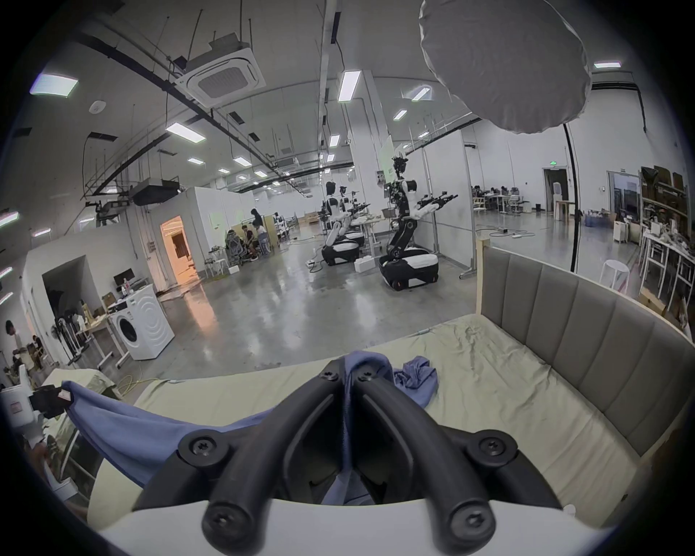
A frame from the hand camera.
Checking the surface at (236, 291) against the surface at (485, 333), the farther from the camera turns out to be the surface at (236, 291).
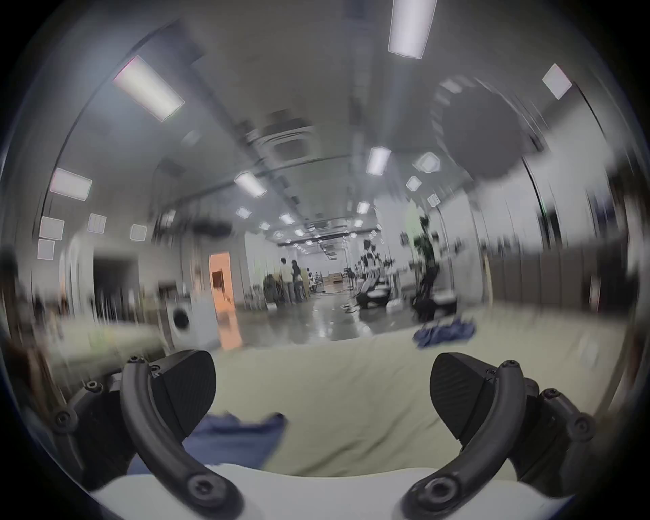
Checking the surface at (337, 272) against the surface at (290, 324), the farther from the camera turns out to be the surface at (337, 272).
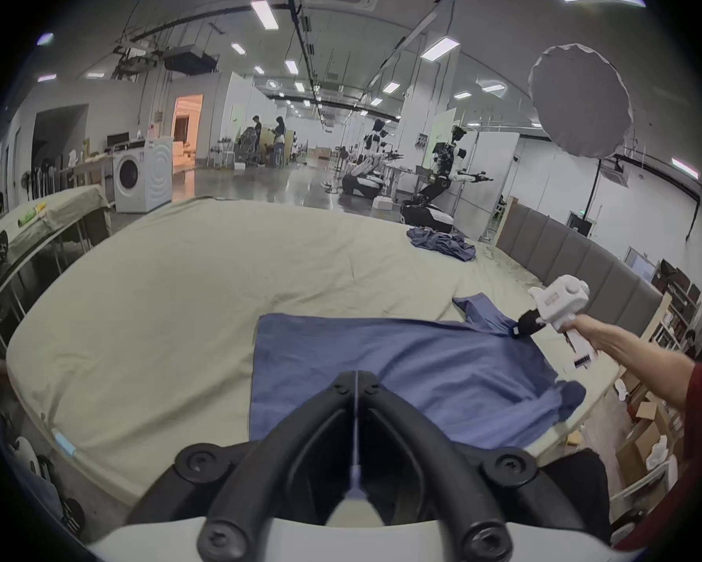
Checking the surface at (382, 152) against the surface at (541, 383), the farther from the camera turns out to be the surface at (382, 152).
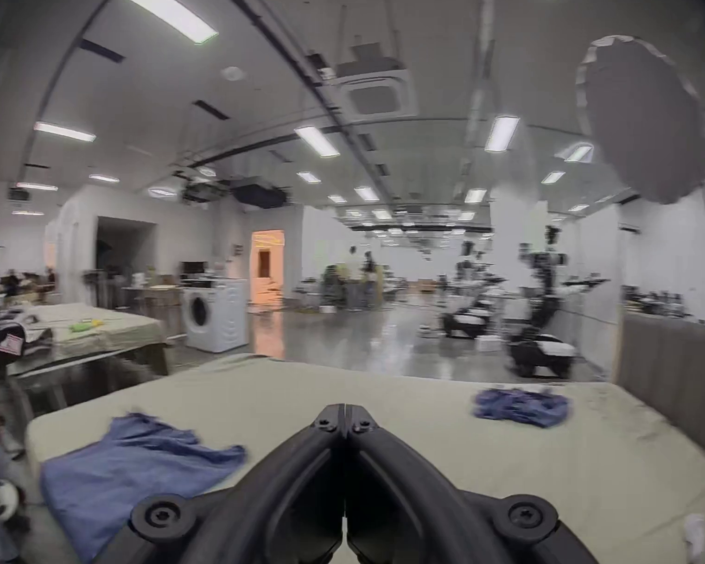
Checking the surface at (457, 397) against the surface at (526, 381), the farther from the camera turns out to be the surface at (526, 381).
